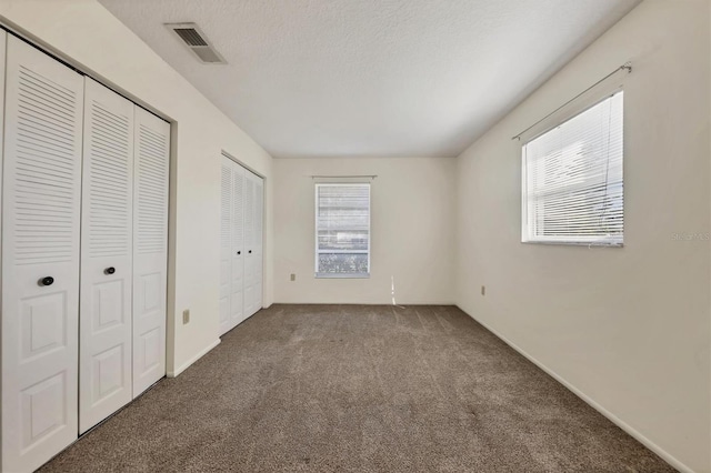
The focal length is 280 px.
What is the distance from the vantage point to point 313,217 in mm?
4707

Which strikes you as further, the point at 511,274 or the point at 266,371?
the point at 511,274

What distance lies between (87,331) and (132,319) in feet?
1.06

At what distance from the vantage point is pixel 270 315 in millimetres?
4031

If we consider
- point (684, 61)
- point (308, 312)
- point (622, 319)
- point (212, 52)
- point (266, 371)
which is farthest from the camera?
point (308, 312)

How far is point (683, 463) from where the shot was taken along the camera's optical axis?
135 cm

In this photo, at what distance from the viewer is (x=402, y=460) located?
1.45 m

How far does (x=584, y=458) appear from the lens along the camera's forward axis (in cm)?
147

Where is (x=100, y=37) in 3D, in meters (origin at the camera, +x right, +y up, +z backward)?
(-1.47, 1.15, -1.62)

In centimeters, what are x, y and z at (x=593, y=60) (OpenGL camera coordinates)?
(160, 118, -189)

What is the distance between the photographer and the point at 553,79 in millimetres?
2281

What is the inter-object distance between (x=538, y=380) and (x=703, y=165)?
1757 millimetres

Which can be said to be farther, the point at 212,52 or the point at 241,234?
the point at 241,234

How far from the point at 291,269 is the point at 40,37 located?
3.73 meters

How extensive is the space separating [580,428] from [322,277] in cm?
360

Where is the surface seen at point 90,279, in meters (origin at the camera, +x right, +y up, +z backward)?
(-1.54, -0.25, -1.63)

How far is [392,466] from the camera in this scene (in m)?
1.41

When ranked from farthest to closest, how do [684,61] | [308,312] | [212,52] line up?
[308,312] → [212,52] → [684,61]

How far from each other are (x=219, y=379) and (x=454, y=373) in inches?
75.6

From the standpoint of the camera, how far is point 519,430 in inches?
65.8

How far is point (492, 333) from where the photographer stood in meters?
3.32

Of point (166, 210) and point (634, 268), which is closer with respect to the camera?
point (634, 268)

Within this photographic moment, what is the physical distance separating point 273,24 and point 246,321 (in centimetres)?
330
